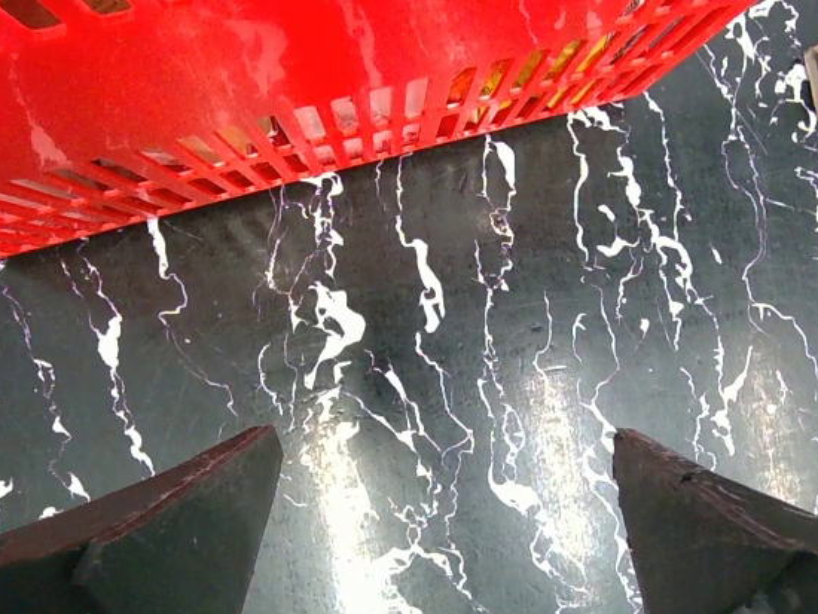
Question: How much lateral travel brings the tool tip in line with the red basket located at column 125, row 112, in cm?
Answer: left by 10.1 cm

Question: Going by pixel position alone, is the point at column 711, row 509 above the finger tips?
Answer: nope

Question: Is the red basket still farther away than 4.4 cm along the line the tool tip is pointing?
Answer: yep

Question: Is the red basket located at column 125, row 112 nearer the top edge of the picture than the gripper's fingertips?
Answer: yep

